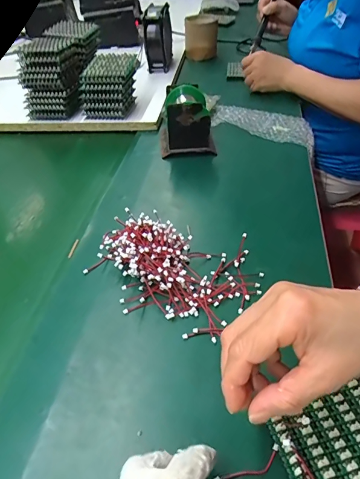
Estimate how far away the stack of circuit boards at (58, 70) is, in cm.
71.1
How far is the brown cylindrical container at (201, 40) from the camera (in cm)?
96.7
